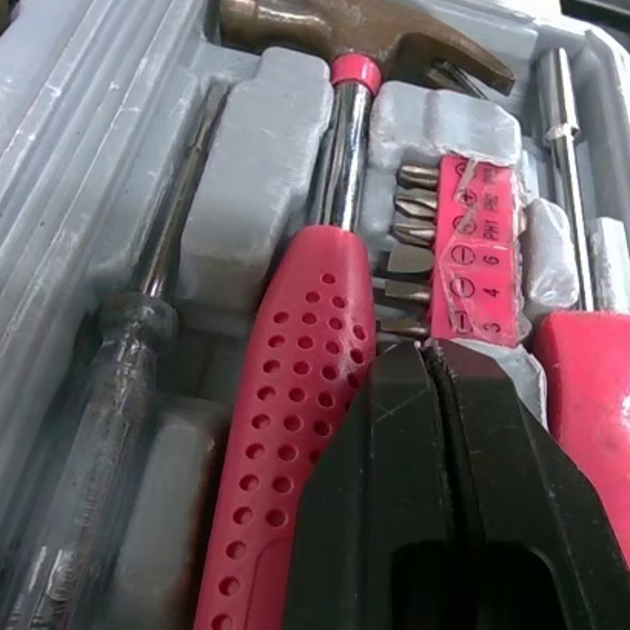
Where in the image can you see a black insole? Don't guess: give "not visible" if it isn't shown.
not visible
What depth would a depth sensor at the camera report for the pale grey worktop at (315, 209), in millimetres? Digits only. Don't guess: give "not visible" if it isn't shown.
not visible
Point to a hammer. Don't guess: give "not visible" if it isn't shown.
(336, 16)
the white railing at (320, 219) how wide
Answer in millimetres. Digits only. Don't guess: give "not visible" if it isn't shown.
not visible
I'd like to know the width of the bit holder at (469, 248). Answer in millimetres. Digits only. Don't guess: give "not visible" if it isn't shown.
17
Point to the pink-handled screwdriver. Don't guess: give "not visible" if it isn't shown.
(615, 408)
